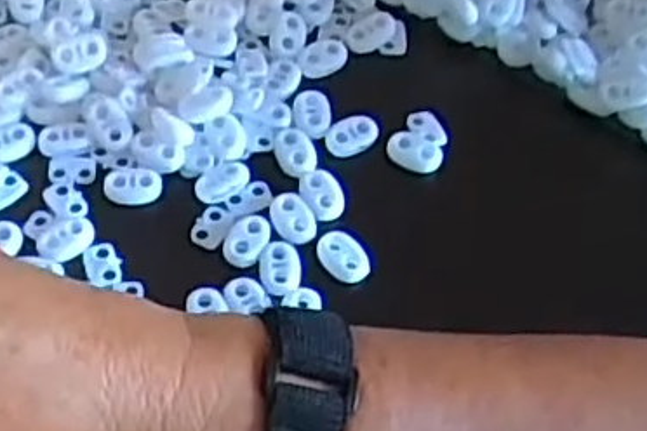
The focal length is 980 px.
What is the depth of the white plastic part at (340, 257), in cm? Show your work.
Edges: (321, 236), (365, 279)
True size ≈ 2.4 cm
Size in pixels = √((365 − 321)² + (279 − 236)²) = 62 px
Distance from the camera = focal length × true size / size in pixels = 980 × 2.4 / 62 = 37.9 cm
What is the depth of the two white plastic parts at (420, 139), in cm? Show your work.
Edges: (421, 111), (420, 175)
True size ≈ 2.6 cm
Size in pixels = √((421 − 420)² + (175 − 111)²) = 64 px
Distance from the camera = focal length × true size / size in pixels = 980 × 2.6 / 64 = 39.8 cm
